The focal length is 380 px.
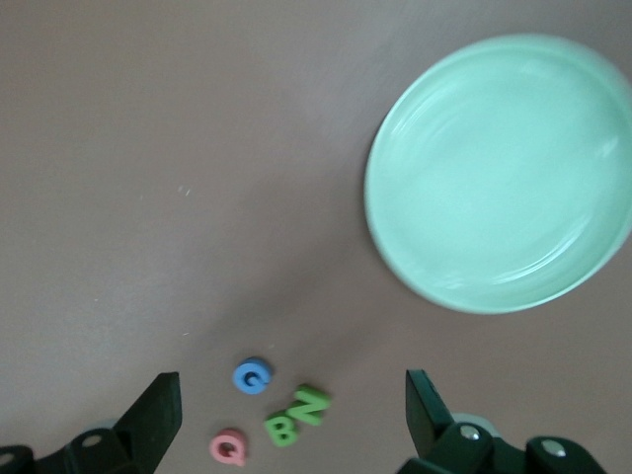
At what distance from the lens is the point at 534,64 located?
0.27 metres

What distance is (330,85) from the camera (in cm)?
29.2

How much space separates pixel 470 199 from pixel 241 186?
0.18 m

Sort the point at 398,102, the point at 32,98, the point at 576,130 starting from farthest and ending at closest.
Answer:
the point at 32,98 > the point at 576,130 > the point at 398,102

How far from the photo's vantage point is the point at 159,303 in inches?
13.39

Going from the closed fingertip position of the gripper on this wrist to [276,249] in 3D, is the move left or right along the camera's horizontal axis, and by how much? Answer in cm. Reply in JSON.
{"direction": "left", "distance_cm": 2.5}

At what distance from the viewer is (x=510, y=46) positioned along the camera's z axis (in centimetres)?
26.1

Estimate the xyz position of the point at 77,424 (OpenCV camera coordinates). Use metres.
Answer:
(-0.239, 0.184, 0.375)

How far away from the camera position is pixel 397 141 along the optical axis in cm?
29.0

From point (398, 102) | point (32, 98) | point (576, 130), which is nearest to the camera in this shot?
point (398, 102)

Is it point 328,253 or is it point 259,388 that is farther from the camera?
point 259,388

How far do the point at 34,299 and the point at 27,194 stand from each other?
0.10m

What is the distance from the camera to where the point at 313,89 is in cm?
29.3

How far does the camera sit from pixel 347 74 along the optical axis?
28.9cm

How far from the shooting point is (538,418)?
13.53 inches

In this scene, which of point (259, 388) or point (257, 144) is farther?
point (259, 388)

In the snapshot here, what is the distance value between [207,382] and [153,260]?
125mm

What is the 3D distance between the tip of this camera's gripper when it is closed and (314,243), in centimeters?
16.6

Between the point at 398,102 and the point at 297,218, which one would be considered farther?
the point at 297,218

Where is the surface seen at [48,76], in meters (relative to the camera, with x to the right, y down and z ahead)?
(-0.215, -0.129, 0.302)

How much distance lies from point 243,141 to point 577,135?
256mm

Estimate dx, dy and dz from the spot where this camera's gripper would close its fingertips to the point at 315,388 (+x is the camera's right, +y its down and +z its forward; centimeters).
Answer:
(0.8, 7.8, 18.7)

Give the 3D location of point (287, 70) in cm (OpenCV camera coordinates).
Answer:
(-2.3, -12.8, 29.1)

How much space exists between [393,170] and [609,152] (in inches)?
6.26

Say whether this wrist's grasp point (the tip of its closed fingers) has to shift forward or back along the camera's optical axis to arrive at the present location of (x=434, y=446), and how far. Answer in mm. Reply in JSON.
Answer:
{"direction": "back", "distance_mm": 64}

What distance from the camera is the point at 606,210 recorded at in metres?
0.29

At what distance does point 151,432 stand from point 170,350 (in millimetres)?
245
